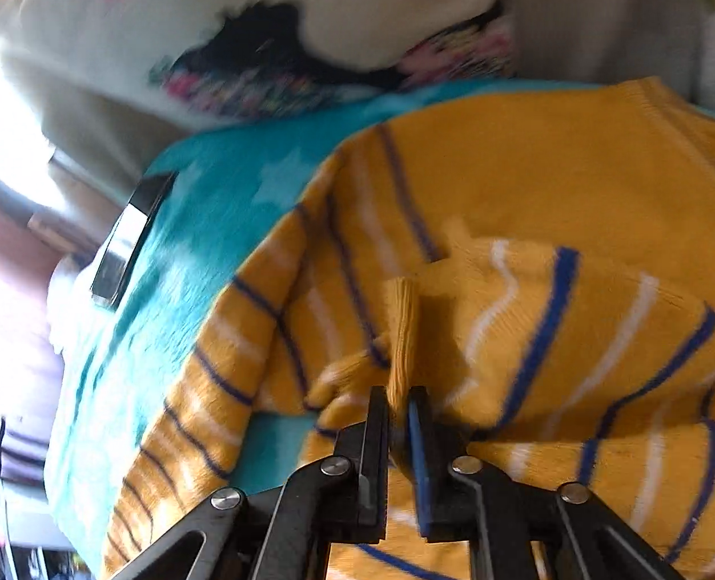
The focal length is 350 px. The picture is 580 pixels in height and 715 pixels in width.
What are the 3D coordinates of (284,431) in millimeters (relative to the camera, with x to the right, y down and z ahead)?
(-33, 61, 142)

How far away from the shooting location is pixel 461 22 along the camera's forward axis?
0.581 ft

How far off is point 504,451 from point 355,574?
75 millimetres

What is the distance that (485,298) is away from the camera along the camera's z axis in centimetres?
11.1

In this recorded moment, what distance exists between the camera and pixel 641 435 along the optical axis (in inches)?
3.07

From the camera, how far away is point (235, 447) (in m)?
0.146

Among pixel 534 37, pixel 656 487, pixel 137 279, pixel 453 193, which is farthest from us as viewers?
pixel 137 279

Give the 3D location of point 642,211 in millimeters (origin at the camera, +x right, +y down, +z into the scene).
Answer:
(115, -34, 105)

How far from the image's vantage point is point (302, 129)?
231 millimetres

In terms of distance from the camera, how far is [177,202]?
270mm

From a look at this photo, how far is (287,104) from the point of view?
0.244 m

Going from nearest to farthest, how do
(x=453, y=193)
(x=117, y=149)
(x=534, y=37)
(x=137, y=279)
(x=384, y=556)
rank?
(x=384, y=556)
(x=453, y=193)
(x=534, y=37)
(x=137, y=279)
(x=117, y=149)

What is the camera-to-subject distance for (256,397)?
15.2 centimetres

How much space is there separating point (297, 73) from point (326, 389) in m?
0.211

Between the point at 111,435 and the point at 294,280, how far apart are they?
8.05 inches

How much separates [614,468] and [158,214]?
356 millimetres

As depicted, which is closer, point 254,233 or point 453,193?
point 453,193

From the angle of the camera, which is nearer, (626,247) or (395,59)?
(626,247)

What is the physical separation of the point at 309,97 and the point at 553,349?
23.5cm

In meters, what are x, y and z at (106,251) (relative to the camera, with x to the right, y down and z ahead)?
(-0.280, -0.045, 0.314)

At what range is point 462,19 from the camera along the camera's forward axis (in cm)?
17.4

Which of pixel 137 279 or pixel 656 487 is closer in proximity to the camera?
pixel 656 487

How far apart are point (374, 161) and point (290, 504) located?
14.9cm
